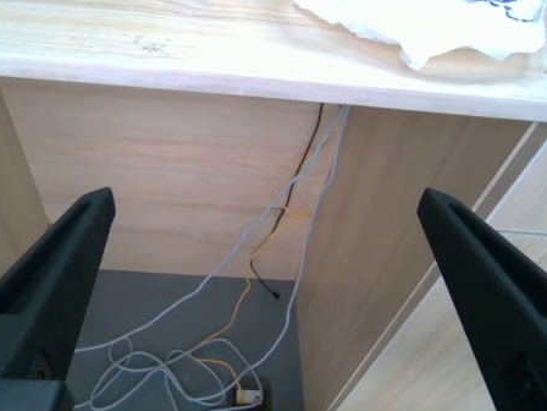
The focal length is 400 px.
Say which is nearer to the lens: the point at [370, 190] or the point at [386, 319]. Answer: point at [386, 319]
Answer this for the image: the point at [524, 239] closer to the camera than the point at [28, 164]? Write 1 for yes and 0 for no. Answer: 1
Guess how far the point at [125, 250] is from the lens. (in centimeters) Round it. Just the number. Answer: 122
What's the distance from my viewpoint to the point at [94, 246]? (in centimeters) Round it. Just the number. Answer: 11
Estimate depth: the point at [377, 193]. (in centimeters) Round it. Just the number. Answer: 71
